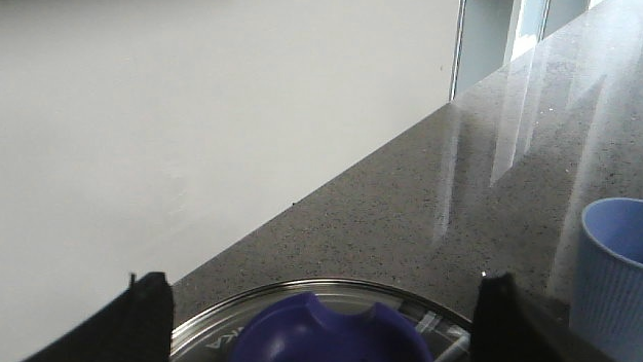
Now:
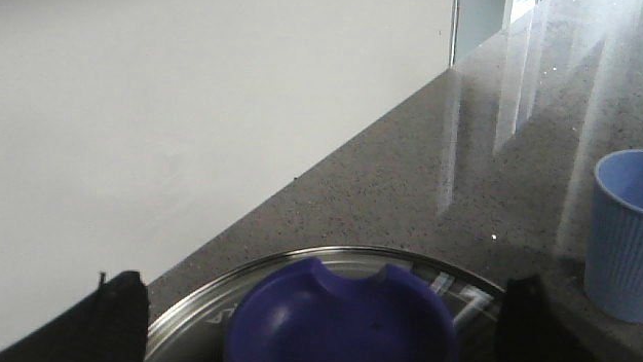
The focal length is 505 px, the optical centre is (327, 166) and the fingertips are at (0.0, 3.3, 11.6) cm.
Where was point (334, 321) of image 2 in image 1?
[325, 354]
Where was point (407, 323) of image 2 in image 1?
[392, 360]
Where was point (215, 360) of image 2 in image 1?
out of view
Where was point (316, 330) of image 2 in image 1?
[309, 361]
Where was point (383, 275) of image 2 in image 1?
[373, 312]
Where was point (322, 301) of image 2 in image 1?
[315, 335]
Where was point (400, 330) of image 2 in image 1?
out of view
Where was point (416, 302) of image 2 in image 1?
[401, 341]
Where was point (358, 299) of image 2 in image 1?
[349, 335]
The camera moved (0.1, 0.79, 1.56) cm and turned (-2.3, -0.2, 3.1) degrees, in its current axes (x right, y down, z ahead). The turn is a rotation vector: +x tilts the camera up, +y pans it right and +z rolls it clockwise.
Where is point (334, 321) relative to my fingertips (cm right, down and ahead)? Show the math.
In image 1: (325, 354)
Lens distortion: small
With the camera's turn undone = (325, 354) rotated by (2.3, 0.2, -3.1) degrees = (336, 331)
Disparity in y = 331 - 321 = 10 px
Pixels from centre = 331 - 166 = 165 px
Depth = (focal length * move down - pixels from centre * move ahead) / disparity = (505 * 0.79 - 165 * 1.56) / 10 = (398.95 - 257.4) / 10 = 141.55 / 10 = 14.2 cm
Right of the camera = (x - centre x) * depth / focal length = (334 - 327) * 14.2 / 505 = 0.2 cm
Down from the camera = (y - centre y) * depth / focal length = (321 - 166) * 14.2 / 505 = 4.4 cm
From the fingertips = (right, down, depth) - fingertips = (0.2, 4.4, 14.2) - (0.0, 3.3, 11.6) = (0.2, 1.1, 2.6) cm
Between the fingers? no
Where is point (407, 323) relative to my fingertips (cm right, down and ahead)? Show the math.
In image 1: (392, 360)
Lens distortion: small
With the camera's turn undone = (392, 360) rotated by (2.3, 0.2, -3.1) degrees = (403, 333)
Disparity in y = 333 - 323 = 10 px
Pixels from centre = 333 - 166 = 167 px
Depth = (focal length * move down - pixels from centre * move ahead) / disparity = (505 * 0.79 - 167 * 1.56) / 10 = (398.95 - 260.52) / 10 = 138.43 / 10 = 13.8 cm
Right of the camera = (x - centre x) * depth / focal length = (407 - 327) * 13.8 / 505 = 2.2 cm
Down from the camera = (y - centre y) * depth / focal length = (323 - 166) * 13.8 / 505 = 4.3 cm
From the fingertips = (right, down, depth) - fingertips = (2.2, 4.3, 13.8) - (0.0, 3.3, 11.6) = (2.2, 1.0, 2.2) cm
Between the fingers? no
